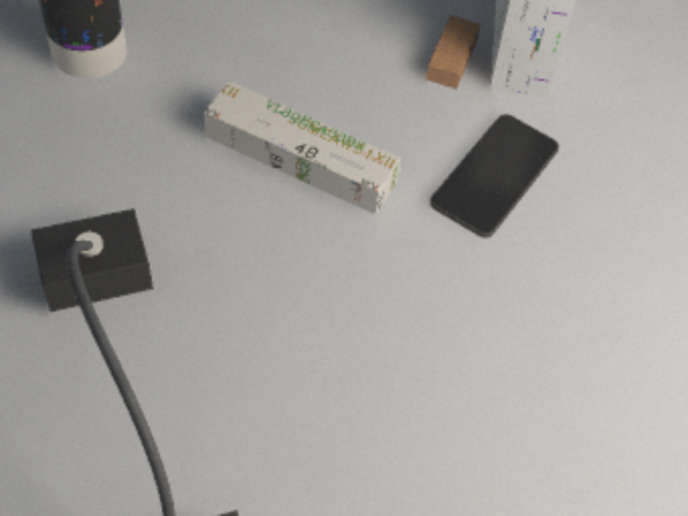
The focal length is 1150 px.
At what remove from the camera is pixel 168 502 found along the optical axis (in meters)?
0.863

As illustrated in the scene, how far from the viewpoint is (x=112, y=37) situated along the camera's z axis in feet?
3.934

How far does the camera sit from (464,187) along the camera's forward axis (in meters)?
1.164

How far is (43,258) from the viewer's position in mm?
1048

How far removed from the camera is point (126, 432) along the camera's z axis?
1.009 m

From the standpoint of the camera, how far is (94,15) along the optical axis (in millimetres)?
1159

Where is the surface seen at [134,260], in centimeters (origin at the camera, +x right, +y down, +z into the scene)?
(-18.5, 0.2, 105.2)

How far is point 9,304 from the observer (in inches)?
42.24

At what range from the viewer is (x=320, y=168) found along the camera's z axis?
1.135m
